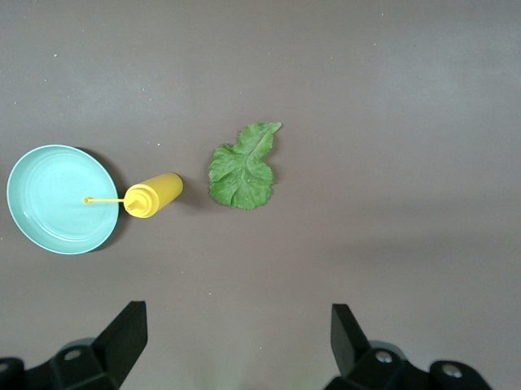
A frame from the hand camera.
I need to move sideways to line up with the leaf, and the move is 2 centimetres left.
Seen from the camera, the leaf lies at a depth of 55 centimetres.
Aligning the fingers with the leaf, as seen in the wrist camera, takes a vertical move of 5 centimetres up.
